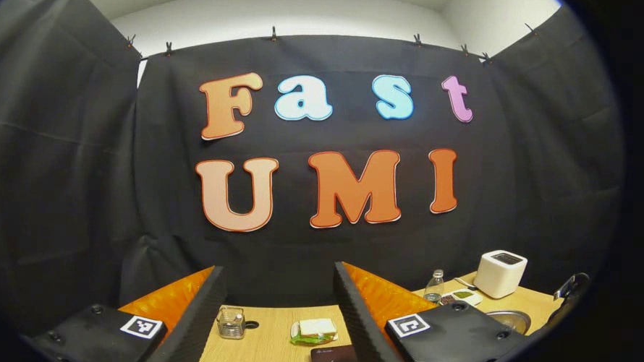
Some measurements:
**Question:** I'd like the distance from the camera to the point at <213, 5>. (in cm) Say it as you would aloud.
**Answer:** One hundred fifty-one centimetres

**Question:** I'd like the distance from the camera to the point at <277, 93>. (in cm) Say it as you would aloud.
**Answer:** Ninety-one centimetres

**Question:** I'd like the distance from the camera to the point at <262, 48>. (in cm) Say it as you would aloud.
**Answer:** Ninety-five centimetres

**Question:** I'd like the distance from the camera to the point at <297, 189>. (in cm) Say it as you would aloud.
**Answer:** Eighty-seven centimetres

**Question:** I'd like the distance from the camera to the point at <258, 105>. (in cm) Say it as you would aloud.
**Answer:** Ninety centimetres

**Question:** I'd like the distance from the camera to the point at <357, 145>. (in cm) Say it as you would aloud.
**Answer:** Ninety-one centimetres

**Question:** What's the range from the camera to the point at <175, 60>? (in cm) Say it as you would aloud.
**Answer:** Eighty-nine centimetres

